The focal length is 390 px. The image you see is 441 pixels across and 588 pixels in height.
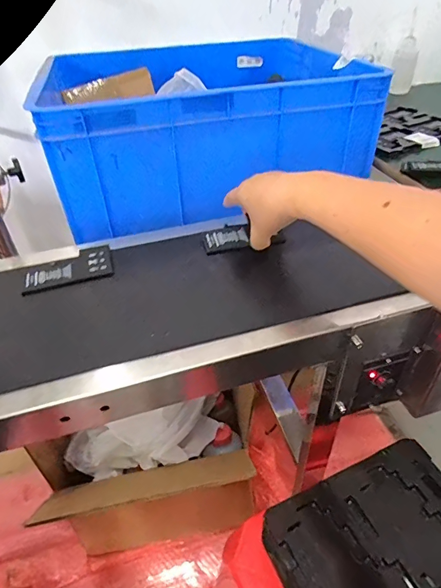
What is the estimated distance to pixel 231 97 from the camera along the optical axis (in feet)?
1.922

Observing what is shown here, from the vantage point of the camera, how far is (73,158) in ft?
1.928

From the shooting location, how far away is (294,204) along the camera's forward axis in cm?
37.9

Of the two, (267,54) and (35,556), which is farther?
(267,54)

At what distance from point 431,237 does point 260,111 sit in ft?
1.390

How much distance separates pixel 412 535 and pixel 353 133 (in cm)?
59.6

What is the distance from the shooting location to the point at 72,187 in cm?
61.4

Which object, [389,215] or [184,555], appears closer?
[389,215]

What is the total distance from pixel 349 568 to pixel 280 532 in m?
0.076

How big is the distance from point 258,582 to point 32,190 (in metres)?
0.992

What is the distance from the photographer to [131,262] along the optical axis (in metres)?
0.504

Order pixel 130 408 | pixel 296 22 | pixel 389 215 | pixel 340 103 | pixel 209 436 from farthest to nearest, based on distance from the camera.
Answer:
pixel 296 22
pixel 209 436
pixel 340 103
pixel 130 408
pixel 389 215

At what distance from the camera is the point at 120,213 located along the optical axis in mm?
658

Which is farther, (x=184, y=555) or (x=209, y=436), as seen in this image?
(x=184, y=555)

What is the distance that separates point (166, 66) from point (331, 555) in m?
1.043

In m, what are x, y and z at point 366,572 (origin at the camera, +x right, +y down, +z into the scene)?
(0.151, 0.289, 0.405)

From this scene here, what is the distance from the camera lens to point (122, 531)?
0.844 m

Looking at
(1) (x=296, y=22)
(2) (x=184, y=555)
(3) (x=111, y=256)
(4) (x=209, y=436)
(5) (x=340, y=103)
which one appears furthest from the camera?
(1) (x=296, y=22)

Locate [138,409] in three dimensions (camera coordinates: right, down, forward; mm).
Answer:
(-77, 108, 366)

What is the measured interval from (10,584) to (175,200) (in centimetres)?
85.7

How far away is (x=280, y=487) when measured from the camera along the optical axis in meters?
0.935

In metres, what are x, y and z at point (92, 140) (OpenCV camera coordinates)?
(-0.191, -0.230, 0.583)

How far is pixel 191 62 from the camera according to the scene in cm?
98.0
